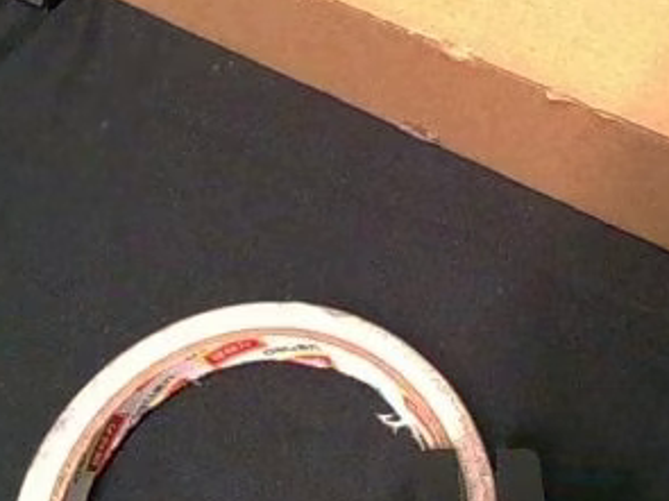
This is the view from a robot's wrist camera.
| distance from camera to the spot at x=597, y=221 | 21 centimetres |
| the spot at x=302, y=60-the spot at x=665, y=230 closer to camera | The spot at x=665, y=230 |
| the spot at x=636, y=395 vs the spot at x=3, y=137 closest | The spot at x=636, y=395 |
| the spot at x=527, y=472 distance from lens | 17 centimetres |
